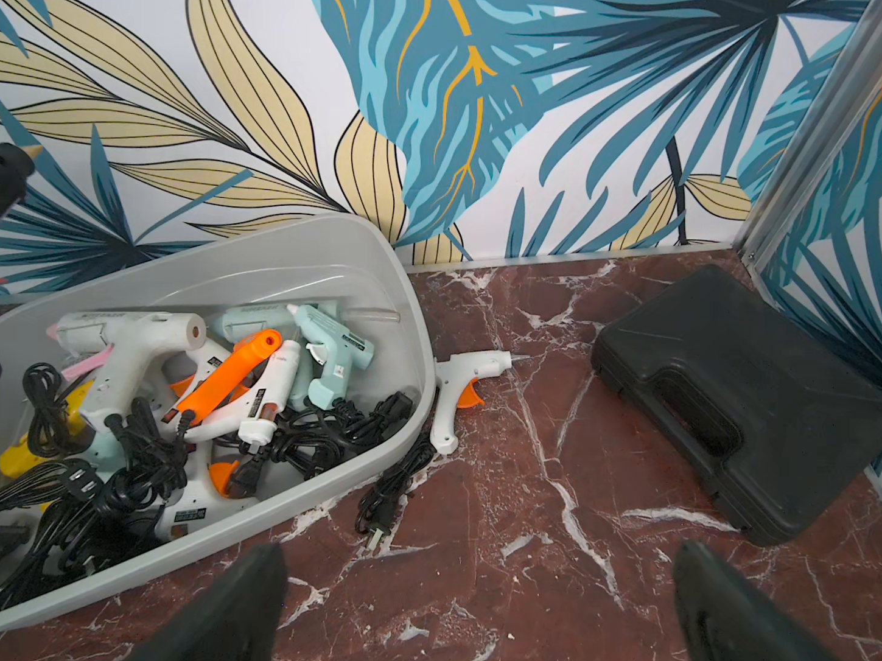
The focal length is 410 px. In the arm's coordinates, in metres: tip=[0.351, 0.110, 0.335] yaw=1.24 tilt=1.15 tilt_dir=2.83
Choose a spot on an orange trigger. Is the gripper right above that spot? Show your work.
Orange trigger: at (467, 400)
Where the gripper would land: (492, 656)
Gap right in the picture ~ -0.024 m
Gap up in the picture ~ 0.215 m
Picture right, in the arm's axes = (cos(yaw), sin(yaw)) = (cos(1.24), sin(1.24)) = (0.325, 0.946)
Picture up, in the arm's axes = (-sin(yaw), cos(yaw)) = (-0.946, 0.325)
Move = gap right * picture right + gap up * picture up = -0.024 * (0.325, 0.946) + 0.215 * (-0.946, 0.325) = (-0.211, 0.047) m
Goal = tip + move = (0.351, 0.110) + (-0.211, 0.047) = (0.140, 0.157) m
Length of the move = sqrt((-0.211)**2 + 0.047**2) = 0.216 m
Lined up (within 0.02 m)? 0.216 >= 0.02, so no
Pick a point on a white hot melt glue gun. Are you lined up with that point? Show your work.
White hot melt glue gun: at (483, 364)
Where the gripper would land: (492, 656)
Gap right in the picture ~ -0.006 m
Gap up in the picture ~ 0.252 m
Picture right, in the arm's axes = (cos(yaw), sin(yaw)) = (cos(1.24), sin(1.24)) = (0.325, 0.946)
Picture up, in the arm's axes = (-sin(yaw), cos(yaw)) = (-0.946, 0.325)
Move = gap right * picture right + gap up * picture up = -0.006 * (0.325, 0.946) + 0.252 * (-0.946, 0.325) = (-0.240, 0.076) m
Goal = tip + move = (0.351, 0.110) + (-0.240, 0.076) = (0.111, 0.186) m
Length of the move = sqrt((-0.240)**2 + 0.076**2) = 0.252 m
Lined up (within 0.02 m)? 0.252 >= 0.02, so no
